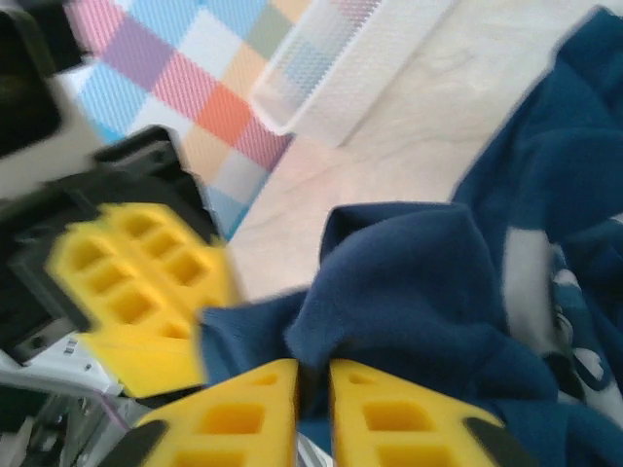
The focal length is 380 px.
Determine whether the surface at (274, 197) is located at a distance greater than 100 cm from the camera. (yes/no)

No

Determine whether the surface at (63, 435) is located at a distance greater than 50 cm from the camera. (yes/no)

Yes

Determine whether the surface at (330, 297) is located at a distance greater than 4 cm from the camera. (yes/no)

Yes

